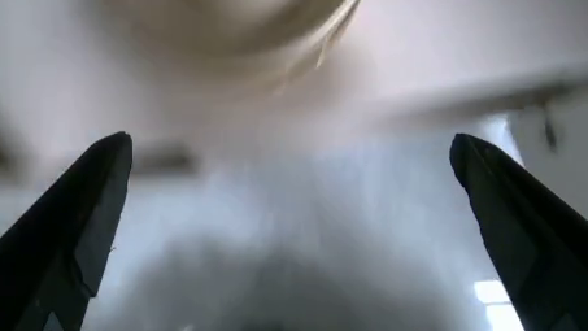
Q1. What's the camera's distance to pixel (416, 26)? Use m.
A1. About 0.255 m.

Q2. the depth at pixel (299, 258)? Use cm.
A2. It's about 70.5 cm away.

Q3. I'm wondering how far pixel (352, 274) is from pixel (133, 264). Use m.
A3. About 0.391 m, straight-line.

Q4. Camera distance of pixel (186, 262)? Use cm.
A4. 73.8 cm, roughly.

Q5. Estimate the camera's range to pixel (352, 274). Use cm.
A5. 68.9 cm or so.

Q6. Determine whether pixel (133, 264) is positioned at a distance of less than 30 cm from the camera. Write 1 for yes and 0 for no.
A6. 0

